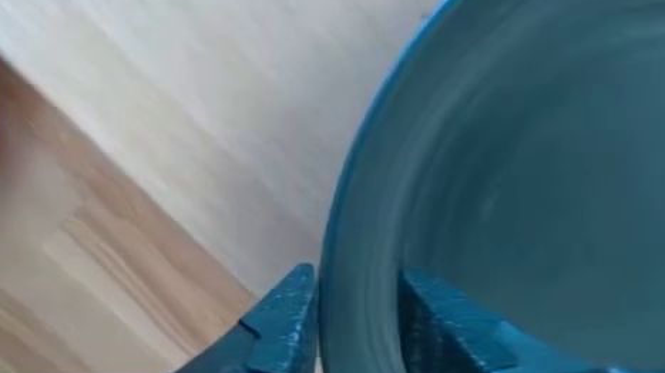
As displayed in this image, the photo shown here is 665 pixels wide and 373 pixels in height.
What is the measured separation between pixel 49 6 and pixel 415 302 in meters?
0.110

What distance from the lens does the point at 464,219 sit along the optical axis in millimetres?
124

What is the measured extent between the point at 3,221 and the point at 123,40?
0.205 m

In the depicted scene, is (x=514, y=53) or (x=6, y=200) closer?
(x=514, y=53)

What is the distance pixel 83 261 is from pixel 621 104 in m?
0.274

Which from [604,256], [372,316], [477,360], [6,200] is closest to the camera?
[477,360]

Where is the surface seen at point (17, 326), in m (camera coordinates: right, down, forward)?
(-0.191, 0.085, 0.268)

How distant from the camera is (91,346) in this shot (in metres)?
0.277

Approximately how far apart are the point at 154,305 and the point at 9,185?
0.351 ft

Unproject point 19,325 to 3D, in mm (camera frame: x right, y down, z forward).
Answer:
(-190, 84, 268)

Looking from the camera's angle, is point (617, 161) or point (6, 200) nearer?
point (617, 161)

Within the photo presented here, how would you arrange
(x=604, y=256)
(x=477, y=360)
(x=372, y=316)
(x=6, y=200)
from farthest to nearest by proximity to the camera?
1. (x=6, y=200)
2. (x=604, y=256)
3. (x=372, y=316)
4. (x=477, y=360)

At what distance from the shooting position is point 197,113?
0.121 metres

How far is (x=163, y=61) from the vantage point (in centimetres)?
11.7

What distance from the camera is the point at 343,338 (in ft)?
0.351

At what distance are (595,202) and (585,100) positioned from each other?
2.9 cm

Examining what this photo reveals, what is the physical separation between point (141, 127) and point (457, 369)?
9.5cm

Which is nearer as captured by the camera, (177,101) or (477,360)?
(477,360)

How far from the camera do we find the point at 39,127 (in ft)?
0.825

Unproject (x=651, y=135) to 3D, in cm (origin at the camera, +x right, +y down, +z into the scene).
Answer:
(8.7, -1.4, 12.9)

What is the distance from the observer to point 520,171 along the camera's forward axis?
0.411 ft

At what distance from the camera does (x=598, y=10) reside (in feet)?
0.383

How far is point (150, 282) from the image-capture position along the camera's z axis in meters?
0.275
